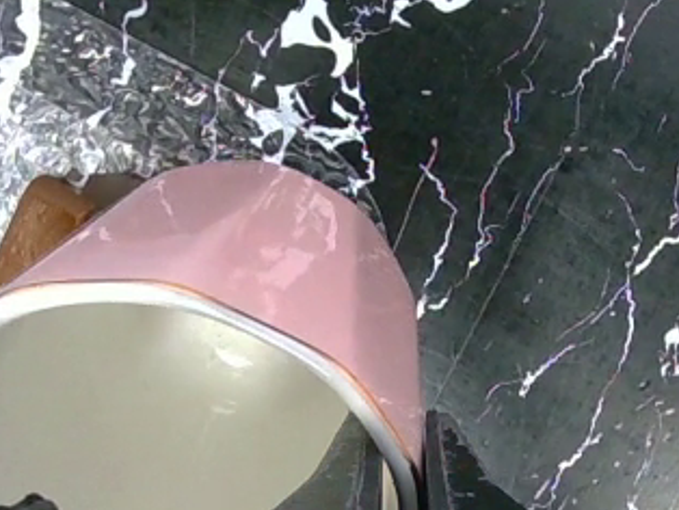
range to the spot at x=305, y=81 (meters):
0.312
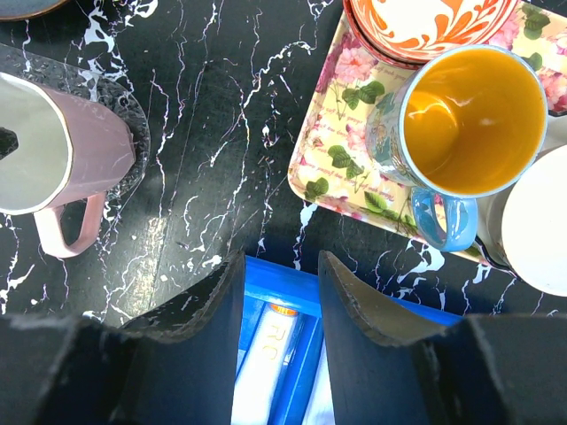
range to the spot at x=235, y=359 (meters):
0.116
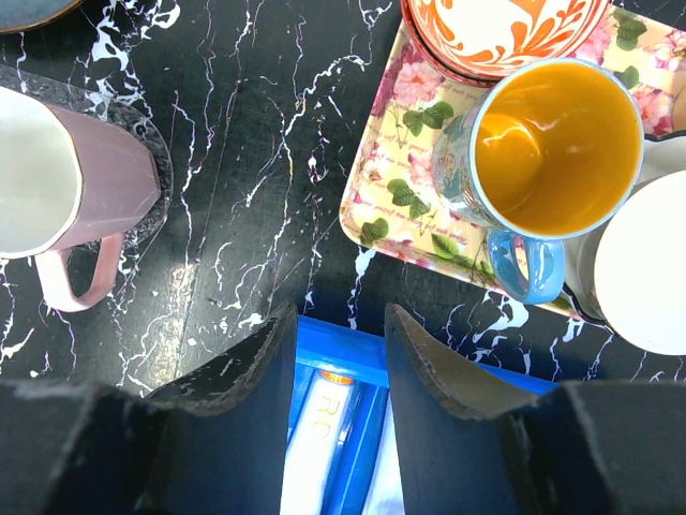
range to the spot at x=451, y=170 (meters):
0.241
